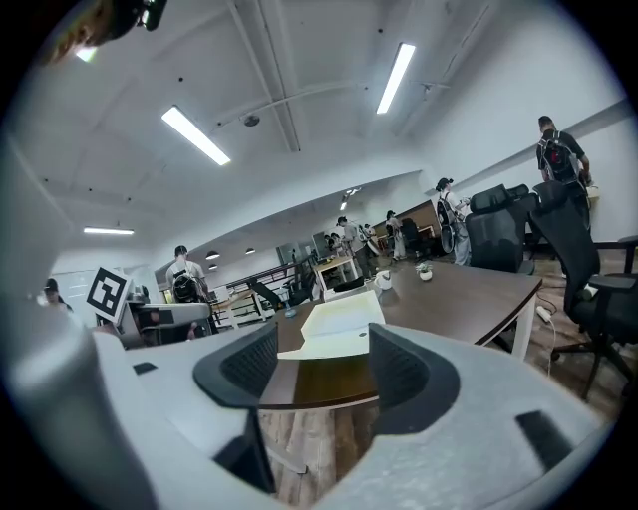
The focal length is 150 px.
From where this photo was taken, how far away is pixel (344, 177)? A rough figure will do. 2.97 metres
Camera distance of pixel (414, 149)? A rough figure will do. 2.83 metres
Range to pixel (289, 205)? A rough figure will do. 3.02 metres
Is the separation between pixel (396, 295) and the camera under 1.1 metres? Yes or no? Yes
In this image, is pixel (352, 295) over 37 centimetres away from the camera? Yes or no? Yes
